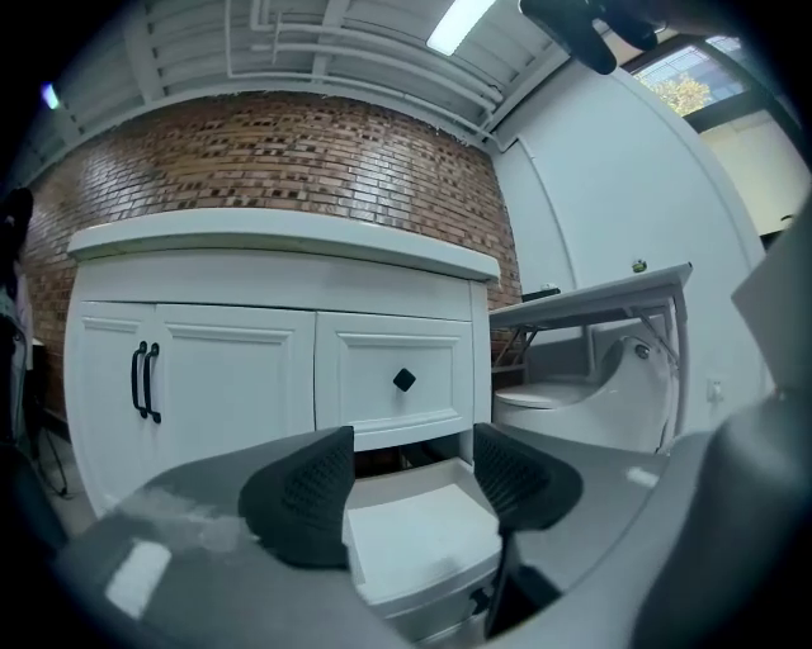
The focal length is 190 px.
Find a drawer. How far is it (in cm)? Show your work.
Location: (362, 353)
Endpoints: (393, 317), (393, 445)
Apparent span = 445 - 317 = 128 px
Actual span ≈ 21.3 cm
Distance = focal length * actual span / apparent span = 190 * 21.3 / 128 = 31.6 cm
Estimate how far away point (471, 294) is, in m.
0.390
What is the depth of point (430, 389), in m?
0.329
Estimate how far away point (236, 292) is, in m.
0.228
